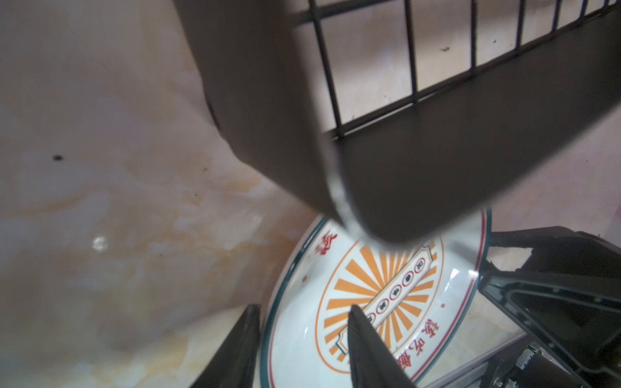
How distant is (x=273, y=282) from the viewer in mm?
108

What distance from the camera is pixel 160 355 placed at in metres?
0.092

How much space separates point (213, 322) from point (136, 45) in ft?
0.335

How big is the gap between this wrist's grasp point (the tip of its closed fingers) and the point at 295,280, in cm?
1.6

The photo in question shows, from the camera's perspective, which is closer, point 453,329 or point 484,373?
point 453,329

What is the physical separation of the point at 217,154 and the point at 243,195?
0.060 feet

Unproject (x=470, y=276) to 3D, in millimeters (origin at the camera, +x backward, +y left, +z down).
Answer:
(-176, -136, 63)

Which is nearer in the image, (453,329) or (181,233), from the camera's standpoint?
(181,233)

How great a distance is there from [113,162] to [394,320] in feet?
0.586

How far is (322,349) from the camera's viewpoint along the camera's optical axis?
0.125 meters

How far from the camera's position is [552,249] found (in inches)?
6.22

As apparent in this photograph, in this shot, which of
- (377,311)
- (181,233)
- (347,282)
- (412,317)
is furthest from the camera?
(412,317)

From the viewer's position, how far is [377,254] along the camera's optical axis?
12.8 cm

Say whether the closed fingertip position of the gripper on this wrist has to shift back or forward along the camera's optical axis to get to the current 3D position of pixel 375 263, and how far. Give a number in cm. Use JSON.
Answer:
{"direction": "forward", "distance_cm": 3.3}

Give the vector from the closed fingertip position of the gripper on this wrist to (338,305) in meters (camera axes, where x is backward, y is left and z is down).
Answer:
(-0.027, -0.020, 0.009)

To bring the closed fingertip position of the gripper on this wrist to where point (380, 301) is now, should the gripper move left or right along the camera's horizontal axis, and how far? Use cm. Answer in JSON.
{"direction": "right", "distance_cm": 5.0}

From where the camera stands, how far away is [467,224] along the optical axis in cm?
15.8

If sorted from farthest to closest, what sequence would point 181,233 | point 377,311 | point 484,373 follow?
1. point 484,373
2. point 377,311
3. point 181,233

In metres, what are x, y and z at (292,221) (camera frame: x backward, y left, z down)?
(-0.103, 0.005, 0.013)

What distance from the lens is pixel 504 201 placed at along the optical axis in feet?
0.654

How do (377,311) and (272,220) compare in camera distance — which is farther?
(377,311)

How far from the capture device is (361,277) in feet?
0.413

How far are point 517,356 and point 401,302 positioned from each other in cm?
35.4

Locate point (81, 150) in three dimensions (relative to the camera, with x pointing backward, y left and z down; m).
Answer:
(-0.064, 0.065, -0.012)

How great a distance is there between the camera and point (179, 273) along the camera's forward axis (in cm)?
8.6

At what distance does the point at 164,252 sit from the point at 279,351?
0.073 m
